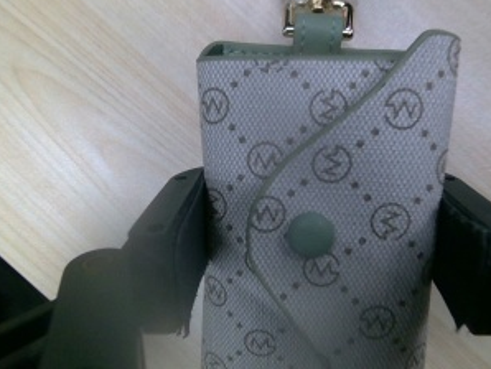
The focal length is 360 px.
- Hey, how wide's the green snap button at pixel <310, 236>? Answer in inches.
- About 0.4 in across.
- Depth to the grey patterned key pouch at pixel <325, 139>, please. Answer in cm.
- I'd say 7.4 cm.
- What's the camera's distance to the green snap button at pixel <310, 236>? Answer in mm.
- 77 mm, roughly.
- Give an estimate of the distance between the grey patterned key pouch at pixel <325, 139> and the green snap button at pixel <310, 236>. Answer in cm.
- Roughly 2.1 cm in a straight line.
